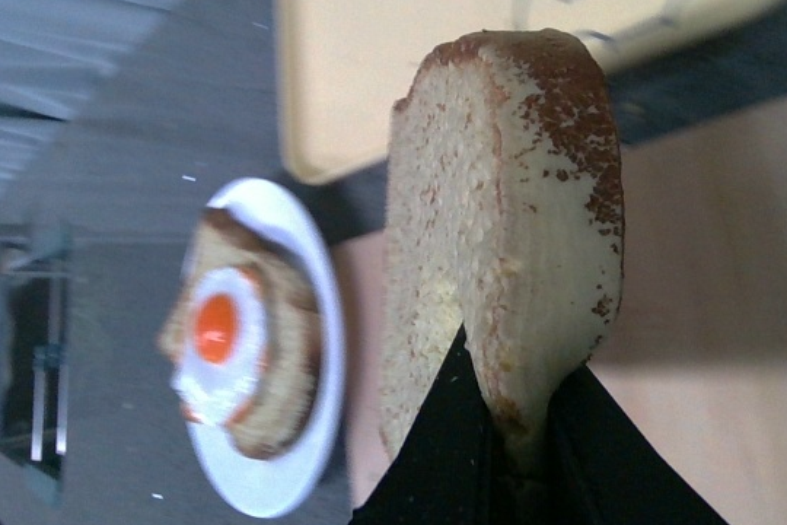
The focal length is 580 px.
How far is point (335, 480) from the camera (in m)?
0.326
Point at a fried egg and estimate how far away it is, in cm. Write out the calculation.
Location: (222, 366)
Endpoints: (207, 423), (242, 269)
Apparent size = sqrt((242 - 207)**2 + (423 - 269)**2) = 158 px
Actual size ~ 9.2 cm
Distance from the camera = focal length * actual size / apparent size = 580 * 9.2 / 158 = 33.8 cm
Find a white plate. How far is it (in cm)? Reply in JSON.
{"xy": [260, 487], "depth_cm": 34.2}
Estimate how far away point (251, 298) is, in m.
0.320
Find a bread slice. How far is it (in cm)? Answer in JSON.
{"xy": [506, 222], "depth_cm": 7.1}
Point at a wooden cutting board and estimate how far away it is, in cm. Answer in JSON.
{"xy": [746, 359], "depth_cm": 16.5}
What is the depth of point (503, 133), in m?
0.075
